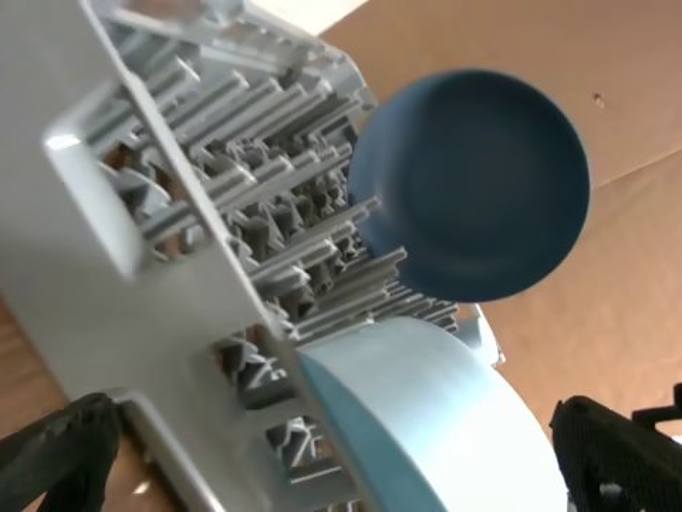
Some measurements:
Where does the rack near 168,214 sit, left or right, with respect to the gripper?
Answer: Easy: left.
wrist cam: the rack near 168,214 above or below the jaws' center line, how far
Answer: Estimate: 1 cm up.
